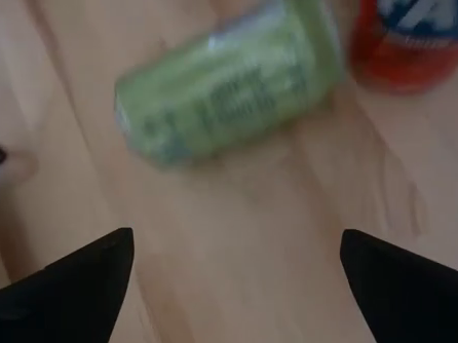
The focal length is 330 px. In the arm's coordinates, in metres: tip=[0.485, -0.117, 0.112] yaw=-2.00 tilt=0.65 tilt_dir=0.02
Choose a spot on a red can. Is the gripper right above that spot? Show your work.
Red can: at (417, 35)
Spot straight below the gripper: (281, 254)
Offset right in the picture: about 0.070 m
Offset up in the picture: about 0.089 m
Picture right, in the arm's axes = (cos(yaw), sin(yaw)) = (cos(-2.00), sin(-2.00)) = (-0.416, -0.909)
Picture up, in the arm's axes = (-sin(yaw), cos(yaw)) = (0.909, -0.416)
Move = offset right * picture right + offset up * picture up = 0.070 * (-0.416, -0.909) + 0.089 * (0.909, -0.416) = (0.052, -0.101) m
Goal = tip + move = (0.485, -0.117) + (0.052, -0.101) = (0.537, -0.218) m
Length of the move = sqrt(0.052^2 + (-0.101)^2) = 0.114 m
Lined up (within 0.02 m)? 0.114 >= 0.02, so no
